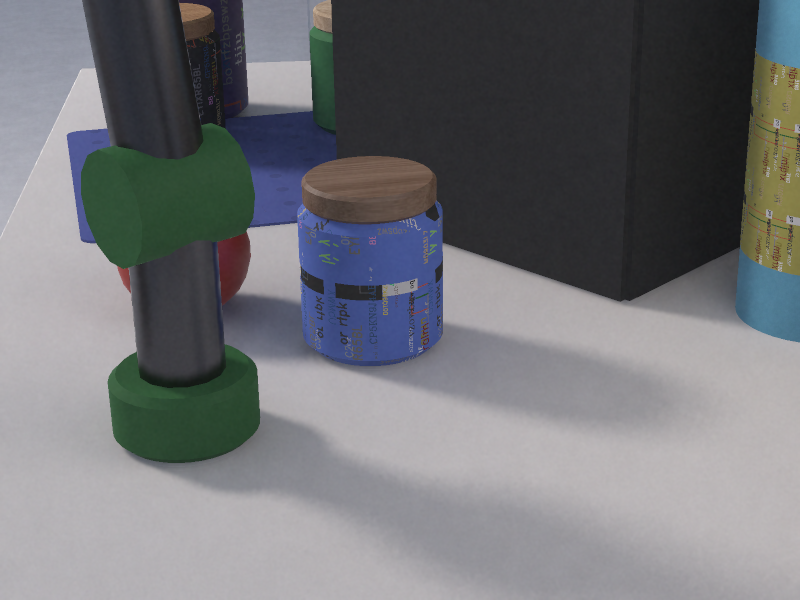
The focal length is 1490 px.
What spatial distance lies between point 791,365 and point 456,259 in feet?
0.78

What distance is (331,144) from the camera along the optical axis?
3.872 feet

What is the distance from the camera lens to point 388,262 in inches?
31.06

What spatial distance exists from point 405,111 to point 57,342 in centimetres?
27.3

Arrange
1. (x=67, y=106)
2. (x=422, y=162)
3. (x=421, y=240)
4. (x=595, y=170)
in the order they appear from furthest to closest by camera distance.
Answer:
(x=67, y=106) > (x=422, y=162) > (x=595, y=170) > (x=421, y=240)

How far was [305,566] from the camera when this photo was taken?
25.23 inches

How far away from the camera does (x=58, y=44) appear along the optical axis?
4.39 metres

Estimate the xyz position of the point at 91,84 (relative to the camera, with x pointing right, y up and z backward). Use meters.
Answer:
(-0.282, 0.197, -1.364)

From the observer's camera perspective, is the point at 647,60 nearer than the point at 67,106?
Yes

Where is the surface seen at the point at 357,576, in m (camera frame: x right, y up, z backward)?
(-0.018, -0.117, -0.633)

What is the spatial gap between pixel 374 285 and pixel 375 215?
3.8 cm

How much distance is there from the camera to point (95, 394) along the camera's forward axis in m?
0.79

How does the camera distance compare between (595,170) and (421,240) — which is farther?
(595,170)

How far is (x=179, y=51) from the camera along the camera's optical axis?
2.226ft

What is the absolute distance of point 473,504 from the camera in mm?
685

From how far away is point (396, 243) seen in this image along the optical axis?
2.579 ft

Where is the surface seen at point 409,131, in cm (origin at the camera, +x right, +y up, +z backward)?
(0.6, 11.0, -97.2)

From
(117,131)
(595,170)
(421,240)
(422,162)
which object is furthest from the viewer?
(422,162)

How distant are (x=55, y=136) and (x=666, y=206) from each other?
55.4 centimetres

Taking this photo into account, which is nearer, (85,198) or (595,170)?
(85,198)

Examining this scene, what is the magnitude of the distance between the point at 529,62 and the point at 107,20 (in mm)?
301

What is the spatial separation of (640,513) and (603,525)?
2.0 centimetres

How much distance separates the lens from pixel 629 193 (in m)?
0.86
